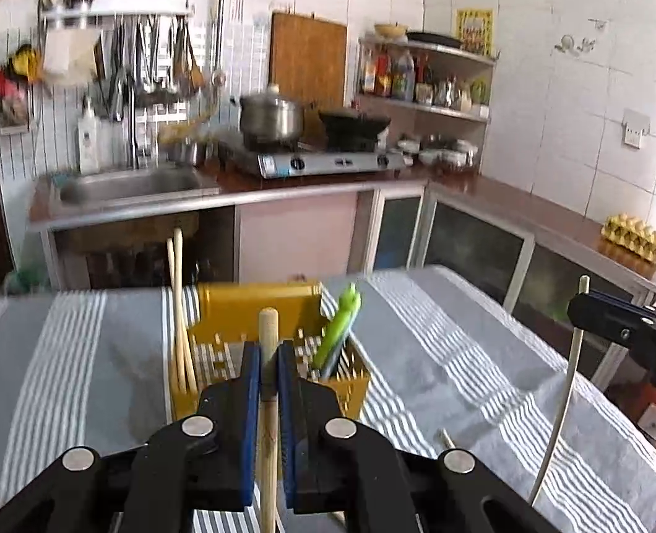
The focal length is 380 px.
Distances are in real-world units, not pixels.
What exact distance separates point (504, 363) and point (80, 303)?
650 millimetres

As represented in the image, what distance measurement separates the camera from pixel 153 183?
114.2 cm

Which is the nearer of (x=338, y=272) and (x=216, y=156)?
(x=216, y=156)

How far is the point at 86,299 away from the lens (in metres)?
0.505

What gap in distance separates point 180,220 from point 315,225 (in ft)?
1.680

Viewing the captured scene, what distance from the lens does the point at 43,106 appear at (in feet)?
3.406

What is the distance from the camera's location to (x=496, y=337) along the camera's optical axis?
0.573 metres

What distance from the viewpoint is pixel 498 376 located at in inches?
19.32

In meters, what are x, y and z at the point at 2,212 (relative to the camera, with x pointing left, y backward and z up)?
(1.273, -1.089, 0.215)

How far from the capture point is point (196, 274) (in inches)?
58.21

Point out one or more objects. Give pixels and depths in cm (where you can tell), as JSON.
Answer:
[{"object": "wooden chopstick", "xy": [266, 516]}, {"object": "green-handled utensil", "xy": [342, 324], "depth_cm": 32.7}, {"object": "yellow perforated caddy", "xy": [348, 386], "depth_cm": 28.6}, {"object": "striped tablecloth", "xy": [20, 392], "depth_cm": 31.5}]

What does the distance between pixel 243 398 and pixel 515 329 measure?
24.50 inches

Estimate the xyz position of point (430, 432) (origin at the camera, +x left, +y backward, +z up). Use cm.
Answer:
(-12.2, -39.5, -18.6)

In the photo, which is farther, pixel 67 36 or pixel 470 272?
pixel 470 272

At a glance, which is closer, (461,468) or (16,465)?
(461,468)

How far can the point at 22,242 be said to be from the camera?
46.64 inches

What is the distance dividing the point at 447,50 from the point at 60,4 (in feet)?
5.725

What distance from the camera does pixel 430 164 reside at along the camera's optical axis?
1.950 metres
